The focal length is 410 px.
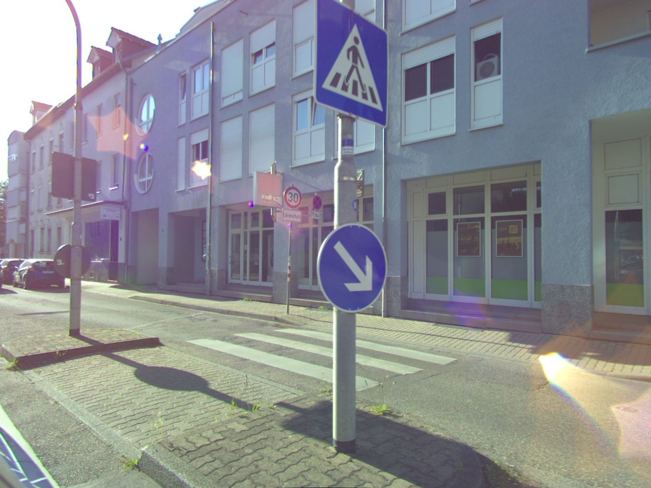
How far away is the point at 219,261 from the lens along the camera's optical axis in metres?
15.4

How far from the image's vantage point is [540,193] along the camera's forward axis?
939cm

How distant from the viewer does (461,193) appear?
9.00 m

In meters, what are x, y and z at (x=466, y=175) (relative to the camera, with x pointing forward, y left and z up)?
(8.97, -3.12, 1.48)

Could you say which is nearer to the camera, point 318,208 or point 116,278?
point 318,208

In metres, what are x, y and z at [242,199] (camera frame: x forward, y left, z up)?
(14.39, 2.94, 1.53)

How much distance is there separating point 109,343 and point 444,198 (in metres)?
9.42

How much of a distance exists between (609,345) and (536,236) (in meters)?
2.62

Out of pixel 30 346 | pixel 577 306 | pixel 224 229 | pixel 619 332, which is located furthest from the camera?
pixel 224 229

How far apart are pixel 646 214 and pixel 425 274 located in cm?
501

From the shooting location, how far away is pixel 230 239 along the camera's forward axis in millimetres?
17437

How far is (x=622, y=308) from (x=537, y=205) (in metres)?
2.73

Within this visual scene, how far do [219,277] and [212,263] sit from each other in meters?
0.61

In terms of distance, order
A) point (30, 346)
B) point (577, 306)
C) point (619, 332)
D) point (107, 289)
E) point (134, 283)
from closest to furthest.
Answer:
1. point (577, 306)
2. point (619, 332)
3. point (30, 346)
4. point (134, 283)
5. point (107, 289)

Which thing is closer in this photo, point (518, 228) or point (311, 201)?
point (311, 201)

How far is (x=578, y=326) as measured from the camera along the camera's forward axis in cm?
742

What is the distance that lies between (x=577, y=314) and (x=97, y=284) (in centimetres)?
2348

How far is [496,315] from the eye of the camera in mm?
9908

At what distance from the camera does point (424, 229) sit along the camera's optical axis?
37.0 ft

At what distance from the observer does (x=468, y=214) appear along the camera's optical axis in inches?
456

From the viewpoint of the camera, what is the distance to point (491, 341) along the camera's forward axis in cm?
880

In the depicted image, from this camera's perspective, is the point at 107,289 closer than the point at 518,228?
No

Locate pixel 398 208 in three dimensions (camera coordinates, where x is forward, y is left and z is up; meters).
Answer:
(10.07, -1.81, 0.86)
